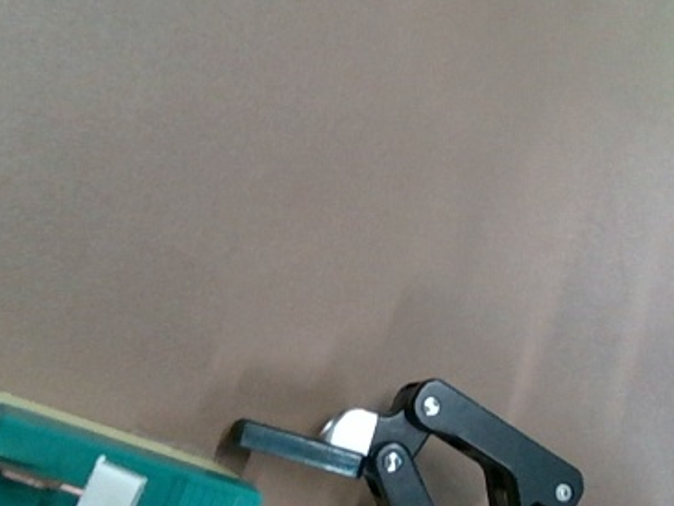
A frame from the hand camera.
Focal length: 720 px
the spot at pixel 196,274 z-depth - 21 cm
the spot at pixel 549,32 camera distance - 28 cm
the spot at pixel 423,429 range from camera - 20 cm
